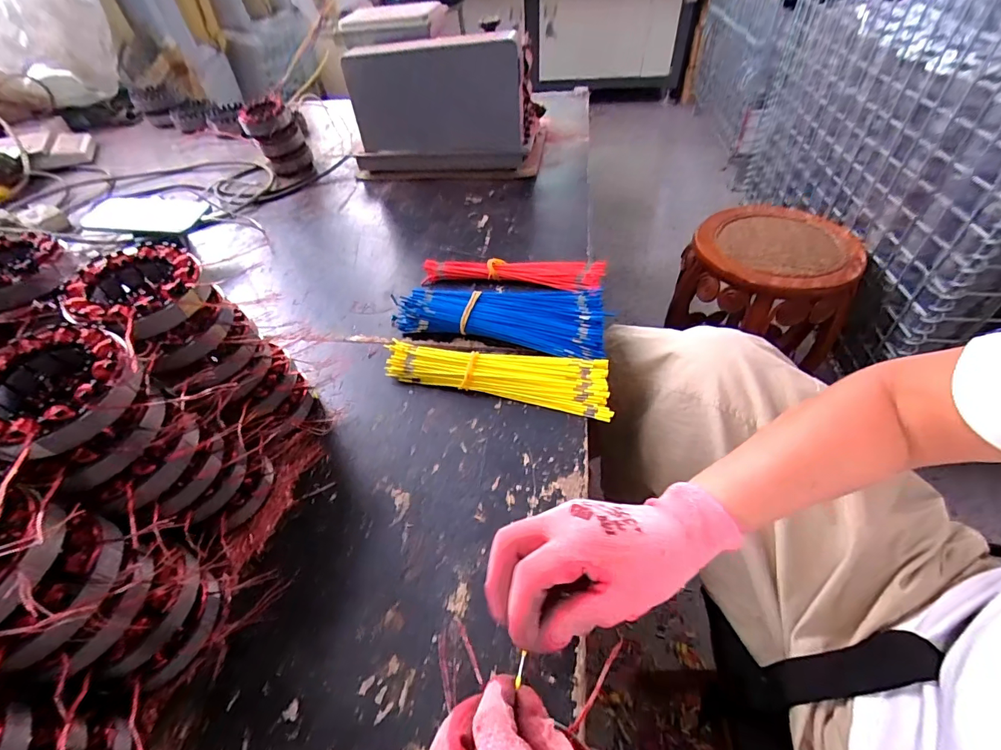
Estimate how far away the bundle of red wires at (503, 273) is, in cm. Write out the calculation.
Edges: (424, 272), (604, 276)
Actual size ≈ 24.2 cm
Apparent size = √((604 - 424)² + (276 - 272)²) = 180 px
Focal length ≈ 440 px
Distance from the camera = focal length · actual size / apparent size = 440 · 24.2 / 180 = 59.2 cm
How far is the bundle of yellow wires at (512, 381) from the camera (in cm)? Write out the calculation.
Edges: (385, 370), (608, 391)
Actual size ≈ 24.5 cm
Apparent size = √((608 - 385)² + (391 - 370)²) = 224 px
Distance from the camera = focal length · actual size / apparent size = 440 · 24.5 / 224 = 48.1 cm
